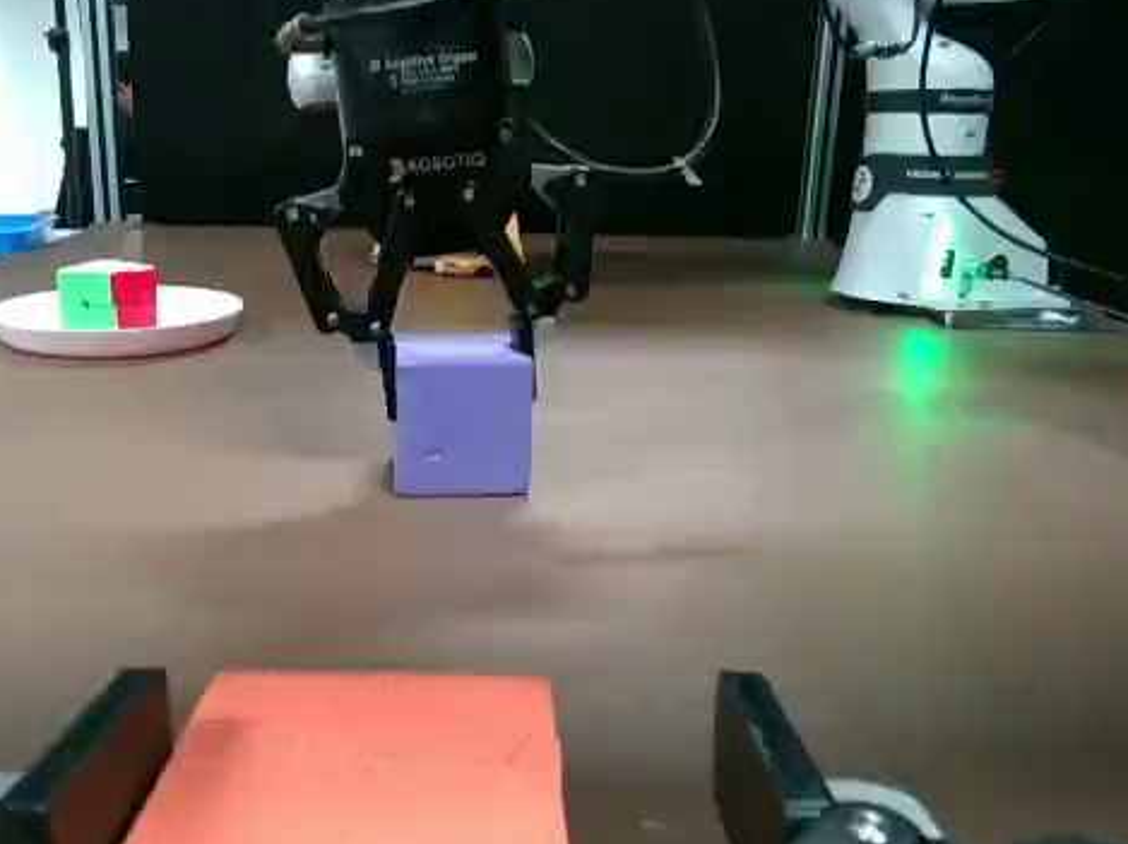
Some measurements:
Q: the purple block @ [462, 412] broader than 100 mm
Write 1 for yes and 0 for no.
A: 0
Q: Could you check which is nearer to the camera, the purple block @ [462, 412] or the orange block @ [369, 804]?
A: the orange block
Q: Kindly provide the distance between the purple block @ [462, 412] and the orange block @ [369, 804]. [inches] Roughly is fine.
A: 11 in
